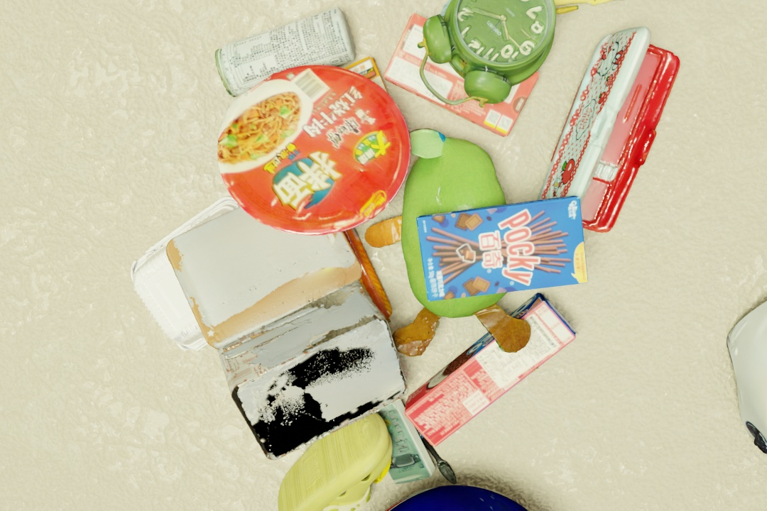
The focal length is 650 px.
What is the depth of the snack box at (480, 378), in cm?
74.3
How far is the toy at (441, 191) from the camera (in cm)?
70.6
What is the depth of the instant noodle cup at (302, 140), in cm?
67.3
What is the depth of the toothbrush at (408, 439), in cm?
78.6
